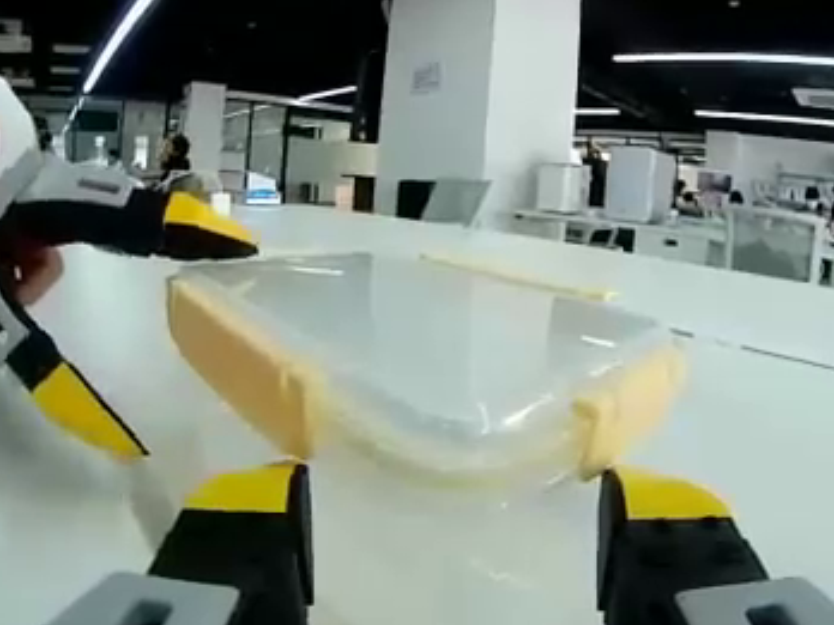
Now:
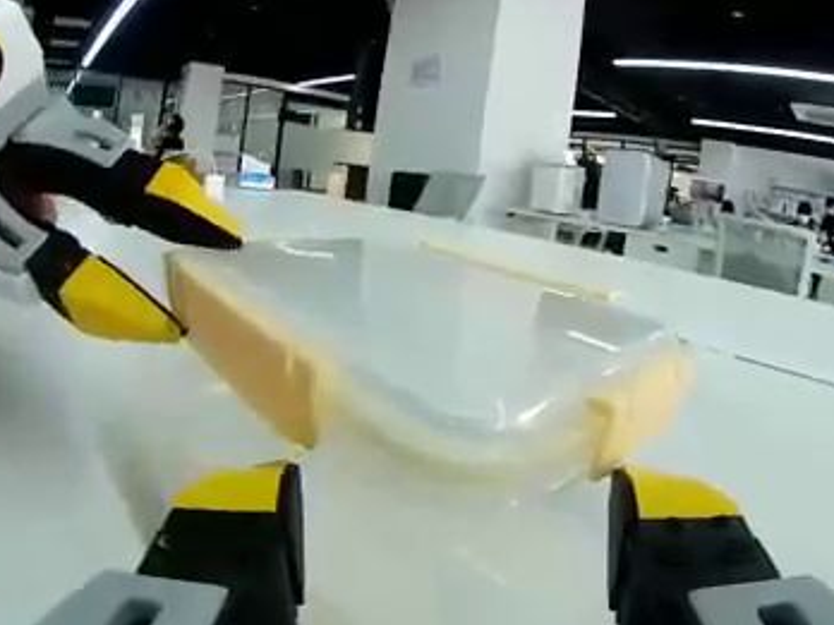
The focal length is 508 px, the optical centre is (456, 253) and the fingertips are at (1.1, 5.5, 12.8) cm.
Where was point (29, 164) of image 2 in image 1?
[37, 219]
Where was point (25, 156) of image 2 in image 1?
[31, 213]
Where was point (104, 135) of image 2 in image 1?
[108, 180]
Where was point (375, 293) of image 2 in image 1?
[379, 305]
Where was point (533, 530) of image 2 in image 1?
[525, 532]
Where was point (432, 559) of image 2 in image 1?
[432, 562]
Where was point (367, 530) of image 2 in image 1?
[368, 538]
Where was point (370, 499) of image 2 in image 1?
[366, 508]
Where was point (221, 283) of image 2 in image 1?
[220, 305]
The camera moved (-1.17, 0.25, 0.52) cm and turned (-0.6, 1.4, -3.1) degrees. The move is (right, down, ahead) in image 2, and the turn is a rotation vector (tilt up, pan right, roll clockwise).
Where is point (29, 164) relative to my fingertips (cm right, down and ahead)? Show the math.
Match in image 1: (37, 219)
Lens distortion: too large to triangulate
Estimated depth ≈ 16.4 cm
Right of the camera ≈ -19.1 cm
Down from the camera ≈ -4.0 cm
Offset = (right, down, depth) - fingertips = (-19.1, -4.0, 16.4) - (1.1, 5.5, 12.8) = (-20.2, -9.5, 3.6) cm
Is that point where the fingertips would close? no
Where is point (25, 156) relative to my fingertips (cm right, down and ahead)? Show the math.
Match in image 1: (31, 213)
Lens distortion: too large to triangulate
Estimated depth ≈ 16.1 cm
Right of the camera ≈ -19.2 cm
Down from the camera ≈ -4.3 cm
Offset = (right, down, depth) - fingertips = (-19.2, -4.3, 16.1) - (1.1, 5.5, 12.8) = (-20.3, -9.8, 3.3) cm
Is that point where the fingertips would close? no
